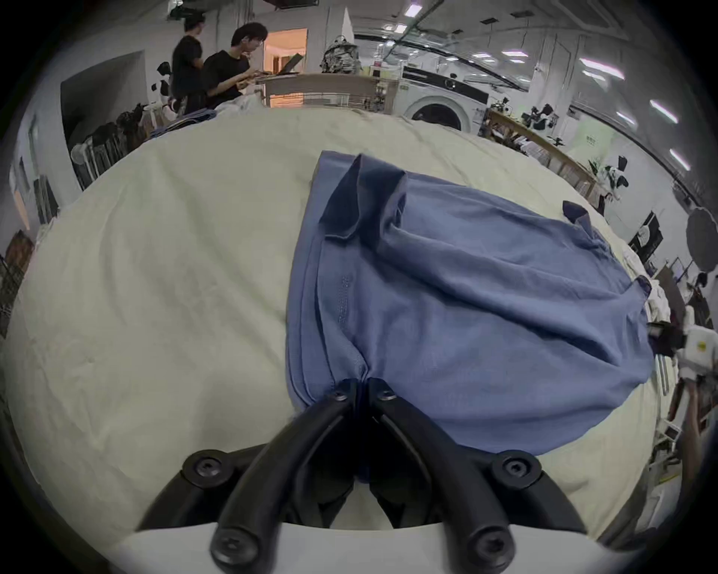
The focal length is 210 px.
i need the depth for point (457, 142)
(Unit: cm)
Around 43.9 cm.

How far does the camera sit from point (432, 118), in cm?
I'd estimate 103.3 cm.

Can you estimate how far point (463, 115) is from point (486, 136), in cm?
About 28.7 cm apart.

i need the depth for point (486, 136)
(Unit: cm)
Roughly 110.1 cm.

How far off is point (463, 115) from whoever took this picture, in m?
I'd estimate 0.961 m.

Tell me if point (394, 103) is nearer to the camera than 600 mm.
no

